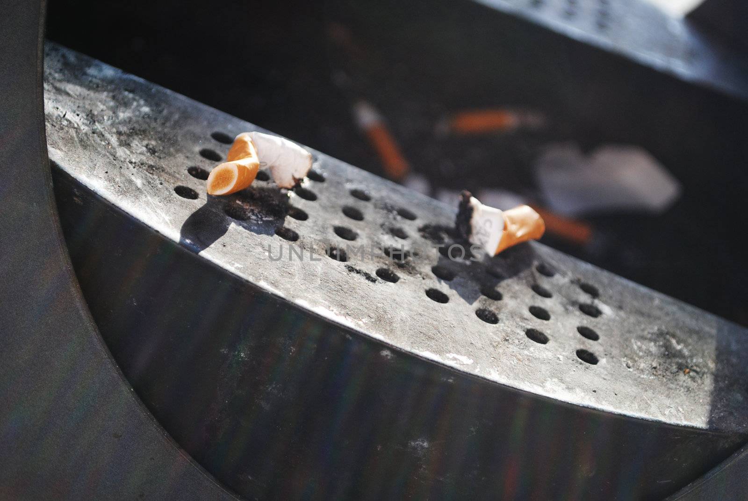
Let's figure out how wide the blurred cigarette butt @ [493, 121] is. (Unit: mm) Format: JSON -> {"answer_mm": 9}
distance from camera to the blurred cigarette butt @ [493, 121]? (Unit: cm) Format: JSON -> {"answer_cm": 40.0}
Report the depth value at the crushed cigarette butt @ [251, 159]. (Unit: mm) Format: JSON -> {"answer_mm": 223}
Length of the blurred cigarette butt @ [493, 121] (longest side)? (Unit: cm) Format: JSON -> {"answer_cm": 3.9}
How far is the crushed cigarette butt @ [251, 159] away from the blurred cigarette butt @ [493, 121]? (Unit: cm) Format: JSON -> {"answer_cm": 19.4}
